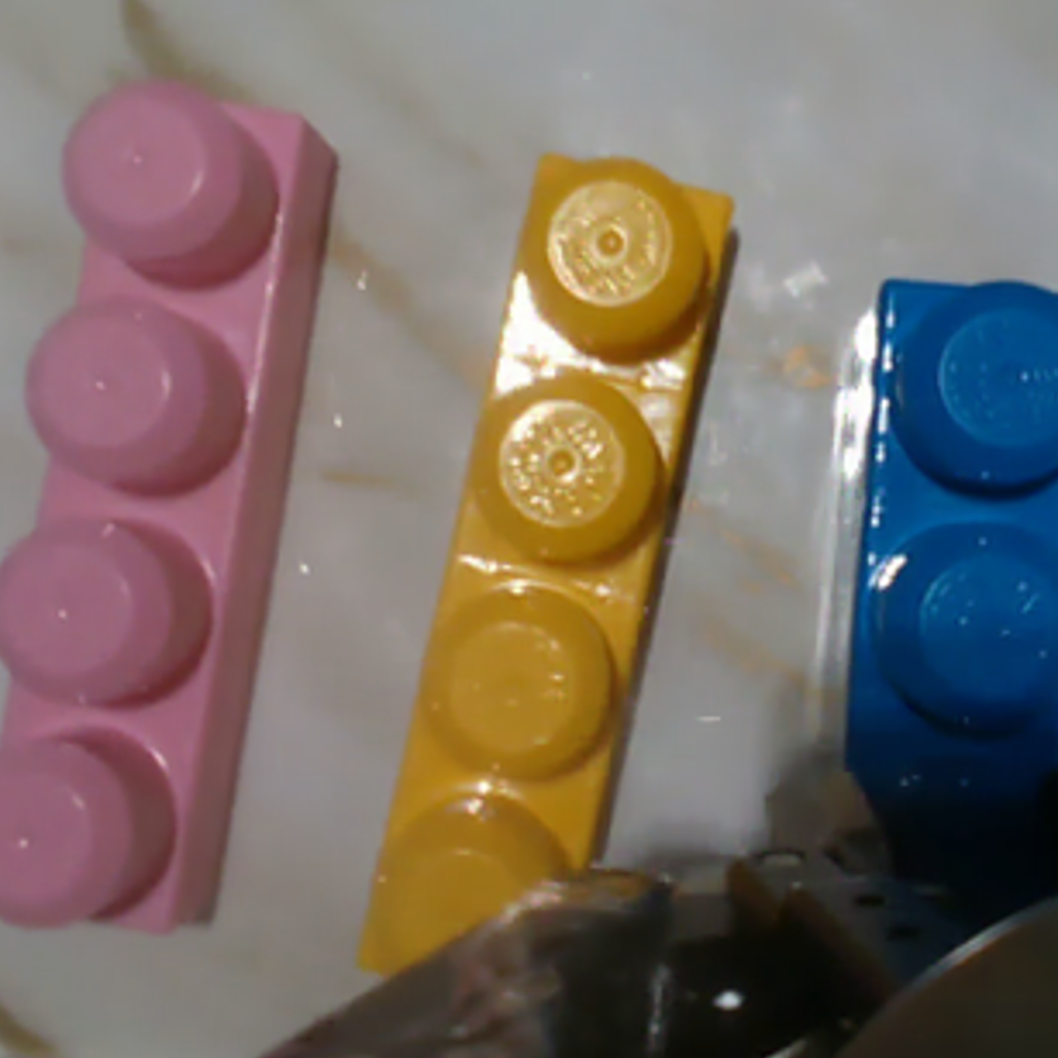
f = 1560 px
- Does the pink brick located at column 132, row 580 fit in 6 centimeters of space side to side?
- yes
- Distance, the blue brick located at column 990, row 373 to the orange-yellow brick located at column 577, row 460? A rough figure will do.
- 6 centimeters
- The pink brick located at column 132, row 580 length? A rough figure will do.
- 12 centimeters
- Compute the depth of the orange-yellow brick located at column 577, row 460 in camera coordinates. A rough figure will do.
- 22 centimeters
